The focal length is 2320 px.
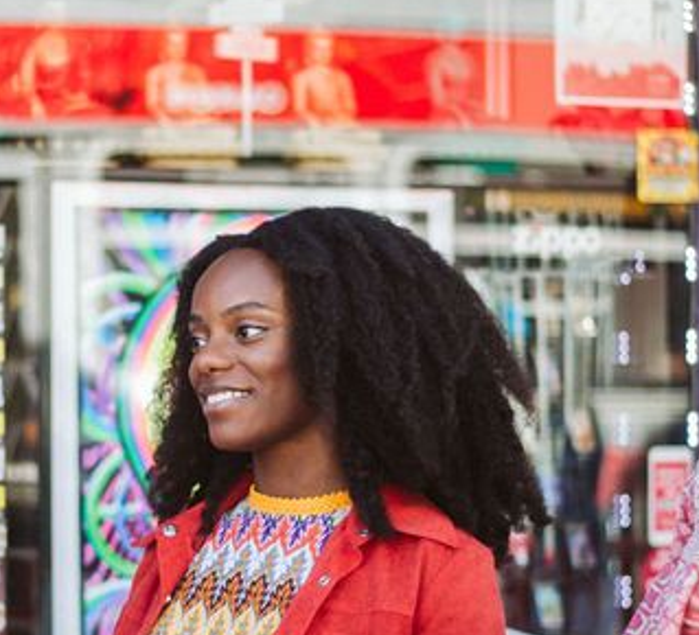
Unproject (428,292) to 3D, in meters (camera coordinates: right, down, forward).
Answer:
(0.11, -0.03, 3.19)

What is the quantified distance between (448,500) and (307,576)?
27 centimetres

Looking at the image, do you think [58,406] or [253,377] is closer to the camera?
[253,377]

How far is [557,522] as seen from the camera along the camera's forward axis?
509 centimetres

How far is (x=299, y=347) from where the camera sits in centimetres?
305

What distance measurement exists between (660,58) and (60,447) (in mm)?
1544

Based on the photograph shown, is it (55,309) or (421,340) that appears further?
(55,309)

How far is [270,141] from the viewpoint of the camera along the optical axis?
5.01 metres

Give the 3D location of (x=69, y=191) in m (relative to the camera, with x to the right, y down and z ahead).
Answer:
(-0.58, -0.26, 4.87)

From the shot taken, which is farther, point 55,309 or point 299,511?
point 55,309

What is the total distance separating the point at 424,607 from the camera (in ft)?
9.38

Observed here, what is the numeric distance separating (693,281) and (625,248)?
7.2 inches

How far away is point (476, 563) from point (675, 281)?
2.21 metres

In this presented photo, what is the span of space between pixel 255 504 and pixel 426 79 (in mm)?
2209

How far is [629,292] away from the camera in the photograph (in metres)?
5.08

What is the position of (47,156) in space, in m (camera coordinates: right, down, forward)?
(-0.63, -0.33, 4.87)

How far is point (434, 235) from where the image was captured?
199 inches

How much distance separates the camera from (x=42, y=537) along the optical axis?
15.7 ft

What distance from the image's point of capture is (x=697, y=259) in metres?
4.98

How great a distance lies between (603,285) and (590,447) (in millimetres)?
359

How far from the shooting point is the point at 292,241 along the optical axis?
3.14 meters
